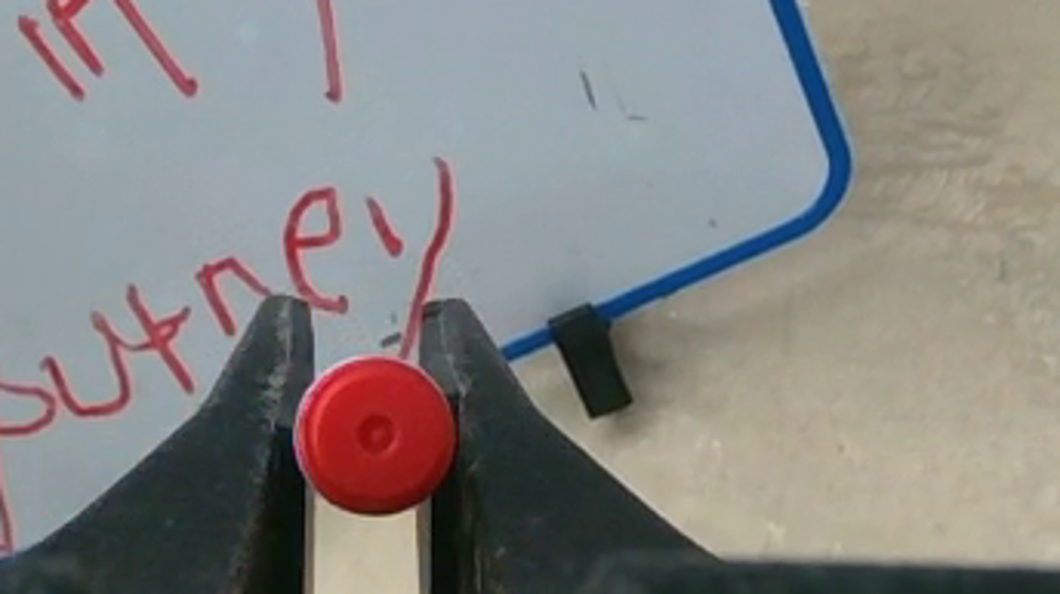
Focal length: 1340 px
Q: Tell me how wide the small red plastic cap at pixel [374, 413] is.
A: 1.0 centimeters
